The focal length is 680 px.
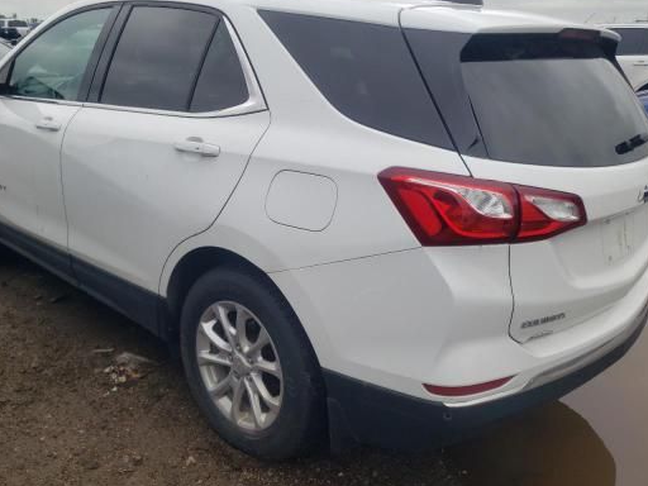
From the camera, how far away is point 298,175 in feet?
7.44

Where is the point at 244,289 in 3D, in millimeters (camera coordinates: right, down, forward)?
(-289, 169, 2475)

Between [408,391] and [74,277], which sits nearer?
[408,391]

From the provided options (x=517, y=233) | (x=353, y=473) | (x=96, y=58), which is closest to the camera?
(x=517, y=233)

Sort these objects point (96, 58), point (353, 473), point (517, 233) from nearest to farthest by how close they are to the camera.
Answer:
point (517, 233) → point (353, 473) → point (96, 58)

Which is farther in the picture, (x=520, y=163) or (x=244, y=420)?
(x=244, y=420)

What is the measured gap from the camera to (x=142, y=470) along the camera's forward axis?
8.66 feet

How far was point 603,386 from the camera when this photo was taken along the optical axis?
3.43 metres

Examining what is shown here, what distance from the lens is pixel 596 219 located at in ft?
7.23

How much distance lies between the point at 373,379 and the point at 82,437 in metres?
1.39

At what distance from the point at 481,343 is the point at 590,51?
4.42 feet

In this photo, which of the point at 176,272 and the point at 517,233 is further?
the point at 176,272

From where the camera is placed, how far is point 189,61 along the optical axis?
9.34ft

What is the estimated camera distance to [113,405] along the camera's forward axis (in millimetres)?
3082

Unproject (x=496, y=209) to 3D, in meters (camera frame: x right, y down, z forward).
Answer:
(0.50, -0.10, 1.99)

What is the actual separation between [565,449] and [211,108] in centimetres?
206

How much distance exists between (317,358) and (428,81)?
3.24 feet

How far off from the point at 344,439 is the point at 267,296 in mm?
566

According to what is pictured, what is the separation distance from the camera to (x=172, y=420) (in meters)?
2.98

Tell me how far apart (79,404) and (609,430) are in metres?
2.39

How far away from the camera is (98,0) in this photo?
11.3ft

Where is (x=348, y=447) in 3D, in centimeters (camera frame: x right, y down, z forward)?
(9, 73, 242)

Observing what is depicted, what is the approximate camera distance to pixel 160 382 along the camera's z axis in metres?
3.30
